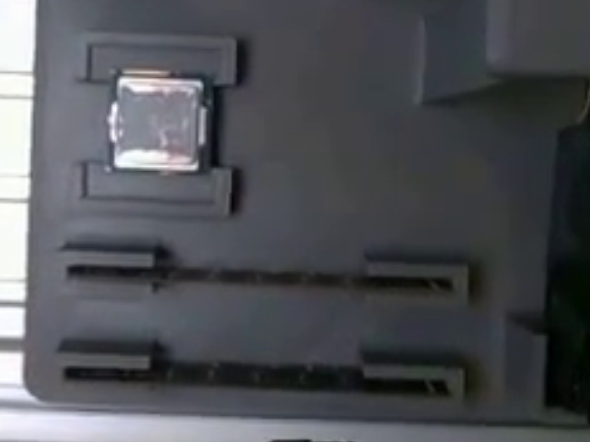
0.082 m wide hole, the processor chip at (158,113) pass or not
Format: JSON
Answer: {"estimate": true}
